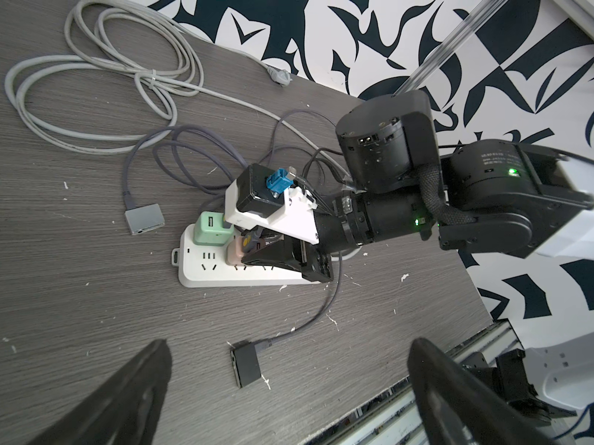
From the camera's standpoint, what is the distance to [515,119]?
2.230 ft

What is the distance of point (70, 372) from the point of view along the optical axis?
9.01 inches

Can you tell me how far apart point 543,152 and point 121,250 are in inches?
16.28

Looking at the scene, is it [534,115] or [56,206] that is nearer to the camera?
[56,206]

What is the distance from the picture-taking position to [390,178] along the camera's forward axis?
20.1 cm

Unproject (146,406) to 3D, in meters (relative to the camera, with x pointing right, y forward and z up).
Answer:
(-0.051, 0.082, -0.058)

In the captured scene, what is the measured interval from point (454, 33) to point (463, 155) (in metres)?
0.831

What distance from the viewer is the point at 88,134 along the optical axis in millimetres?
310

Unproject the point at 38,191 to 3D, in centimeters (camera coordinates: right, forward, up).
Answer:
(-29.4, 26.7, 3.3)

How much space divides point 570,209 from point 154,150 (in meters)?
0.440

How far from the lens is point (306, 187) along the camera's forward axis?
0.820 feet

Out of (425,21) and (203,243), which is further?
(425,21)

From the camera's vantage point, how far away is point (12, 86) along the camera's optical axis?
11.15 inches

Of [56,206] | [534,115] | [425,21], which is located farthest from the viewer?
[425,21]

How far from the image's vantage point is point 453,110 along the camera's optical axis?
797mm

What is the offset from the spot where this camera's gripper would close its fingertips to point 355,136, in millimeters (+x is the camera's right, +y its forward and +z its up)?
(46, 83, 106)

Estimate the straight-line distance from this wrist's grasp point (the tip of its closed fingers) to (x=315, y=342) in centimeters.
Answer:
31.2

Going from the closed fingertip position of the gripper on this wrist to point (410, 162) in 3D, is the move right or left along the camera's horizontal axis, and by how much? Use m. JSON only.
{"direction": "right", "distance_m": 0.091}

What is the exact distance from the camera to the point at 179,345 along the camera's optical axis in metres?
0.286

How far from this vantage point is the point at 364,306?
1.523ft

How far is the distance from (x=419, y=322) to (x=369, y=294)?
13.5 centimetres

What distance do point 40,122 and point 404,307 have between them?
642 millimetres

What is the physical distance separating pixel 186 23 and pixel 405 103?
22.07 inches

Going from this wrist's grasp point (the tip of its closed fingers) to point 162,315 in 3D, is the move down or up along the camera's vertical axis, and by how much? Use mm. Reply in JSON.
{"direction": "down", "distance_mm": 55}

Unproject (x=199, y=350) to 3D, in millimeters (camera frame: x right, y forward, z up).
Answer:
(-117, 294, -142)

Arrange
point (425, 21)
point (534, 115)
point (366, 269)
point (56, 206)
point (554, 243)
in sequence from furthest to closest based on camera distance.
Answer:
point (425, 21)
point (534, 115)
point (366, 269)
point (56, 206)
point (554, 243)

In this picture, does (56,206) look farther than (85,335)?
Yes
